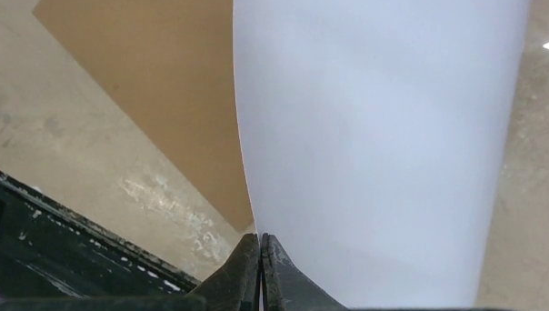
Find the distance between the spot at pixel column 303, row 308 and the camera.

77mm.

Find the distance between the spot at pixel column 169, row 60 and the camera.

375mm.

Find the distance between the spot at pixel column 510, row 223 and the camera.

333mm.

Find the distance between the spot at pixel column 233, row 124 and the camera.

368mm.

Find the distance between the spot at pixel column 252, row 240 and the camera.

132mm.

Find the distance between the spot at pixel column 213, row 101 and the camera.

370mm.

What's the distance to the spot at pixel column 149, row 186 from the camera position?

386mm.

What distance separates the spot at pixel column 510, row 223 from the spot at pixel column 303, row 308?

322mm.

